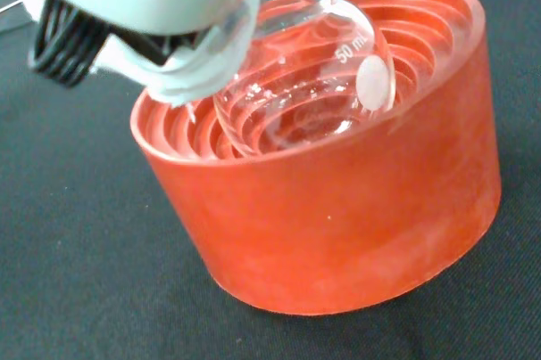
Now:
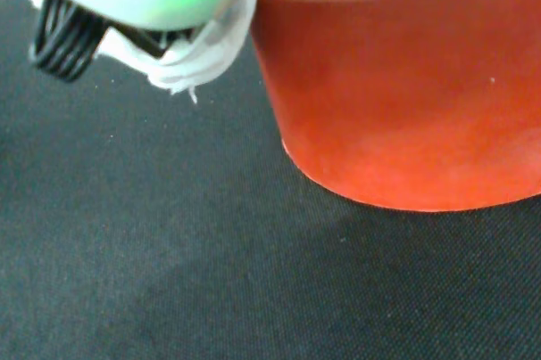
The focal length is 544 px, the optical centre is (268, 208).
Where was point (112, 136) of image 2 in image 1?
[58, 242]
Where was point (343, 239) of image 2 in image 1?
[239, 339]
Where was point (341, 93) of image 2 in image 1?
[222, 223]
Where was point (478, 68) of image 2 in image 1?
[317, 209]
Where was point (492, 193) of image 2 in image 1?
[355, 300]
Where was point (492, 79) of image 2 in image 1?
[329, 217]
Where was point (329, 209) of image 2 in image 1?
[233, 312]
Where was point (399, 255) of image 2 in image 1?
[283, 354]
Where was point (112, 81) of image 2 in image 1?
[65, 188]
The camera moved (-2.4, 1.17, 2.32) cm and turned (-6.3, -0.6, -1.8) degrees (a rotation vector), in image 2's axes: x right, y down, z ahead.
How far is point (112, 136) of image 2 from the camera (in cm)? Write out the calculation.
Same point in image 1: (58, 242)
Lens distortion: small
Corrected for the turn = (58, 242) rotated by (6.3, 0.6, 1.8) degrees = (65, 176)
Shift in x = 65 - 112 = -47 px
Pixels from centre = 65 - 268 = -203 px
Depth = (focal length * move right - pixels from centre * move ahead) / shift = (544 * (-2.4) - (-203) * 2.32) / (-47) = (-1305.6 - (-470.96)) / (-47) = -834.64 / (-47) = 17.8 cm
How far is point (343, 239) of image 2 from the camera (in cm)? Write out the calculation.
Same point in image 1: (239, 339)
Lens distortion: small
Corrected for the turn = (239, 339) rotated by (6.3, 0.6, 1.8) degrees = (242, 276)
Shift in x = 242 - 343 = -101 px
Pixels from centre = 242 - 268 = -26 px
Depth = (focal length * move right - pixels from centre * move ahead) / shift = (544 * (-2.4) - (-26) * 2.32) / (-101) = (-1305.6 - (-60.32)) / (-101) = -1245.28 / (-101) = 12.3 cm
